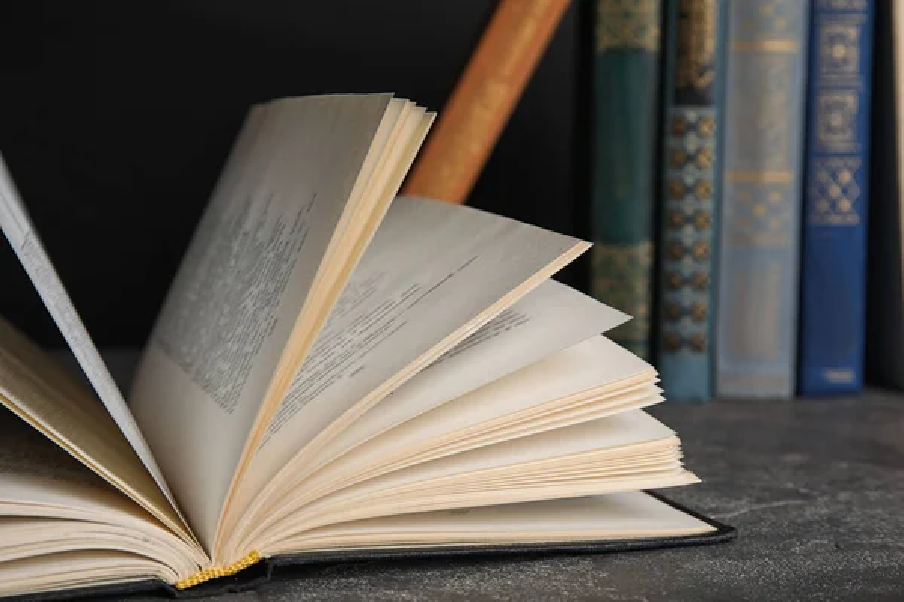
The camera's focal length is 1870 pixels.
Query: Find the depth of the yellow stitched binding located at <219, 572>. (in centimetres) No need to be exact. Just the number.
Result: 57
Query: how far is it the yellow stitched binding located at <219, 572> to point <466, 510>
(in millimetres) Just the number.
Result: 90
